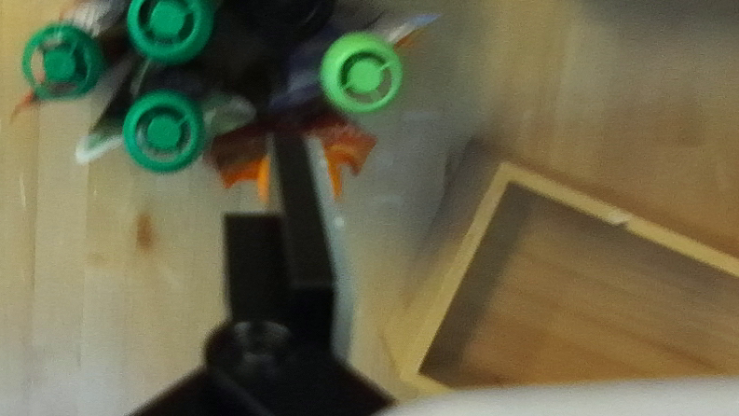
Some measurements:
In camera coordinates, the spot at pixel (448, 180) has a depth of 54.4 cm.
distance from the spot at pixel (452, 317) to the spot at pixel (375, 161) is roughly 9.8 cm
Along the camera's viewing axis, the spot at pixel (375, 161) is 53.3 cm out.
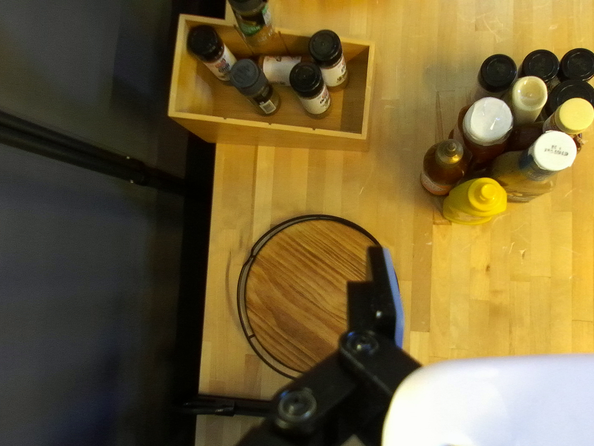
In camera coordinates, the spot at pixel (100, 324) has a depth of 70.6 cm.
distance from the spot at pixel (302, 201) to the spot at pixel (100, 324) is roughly 37.3 cm
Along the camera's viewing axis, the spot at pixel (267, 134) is 64.9 cm out.
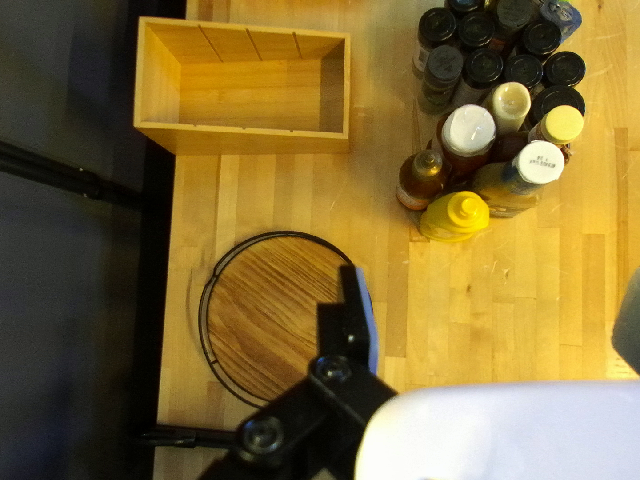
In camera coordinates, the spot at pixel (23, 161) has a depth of 61.2 cm.
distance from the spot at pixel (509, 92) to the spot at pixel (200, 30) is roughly 39.4 cm
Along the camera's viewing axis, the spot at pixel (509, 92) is 53.4 cm out.
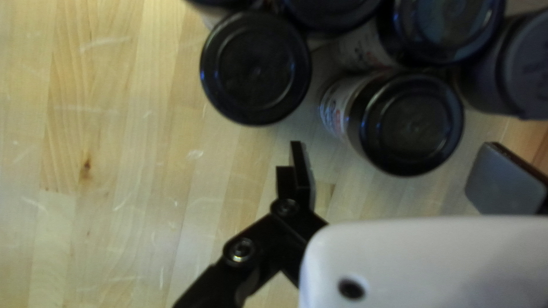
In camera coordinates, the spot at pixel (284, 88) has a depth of 11.7 cm.
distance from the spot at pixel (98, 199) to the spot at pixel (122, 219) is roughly 2.4 cm
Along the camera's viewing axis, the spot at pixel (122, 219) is 24.3 cm out.
